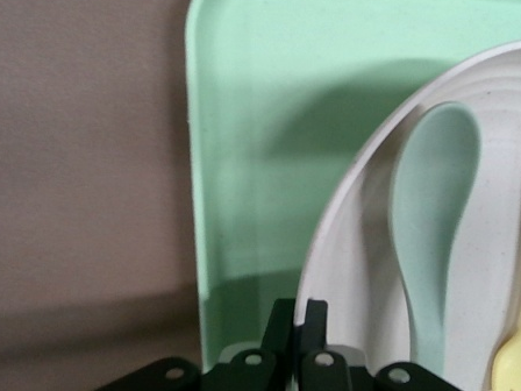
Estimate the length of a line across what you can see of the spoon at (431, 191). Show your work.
True span ≈ 8.0 cm
Opposite edges: (409, 323), (446, 104)
Span in the image = √((446 − 409)² + (323 − 104)²) = 222 px
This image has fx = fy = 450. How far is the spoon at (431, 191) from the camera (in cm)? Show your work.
Distance from the camera = focal length × true span ÷ span in the image = 450 × 8.0 ÷ 222 = 16.2 cm
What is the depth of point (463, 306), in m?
0.19
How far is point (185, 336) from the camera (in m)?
0.18
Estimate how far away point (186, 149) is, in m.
0.17
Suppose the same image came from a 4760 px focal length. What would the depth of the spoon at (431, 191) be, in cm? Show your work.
Distance from the camera = focal length × true span ÷ span in the image = 4760 × 8.0 ÷ 222 = 171.5 cm
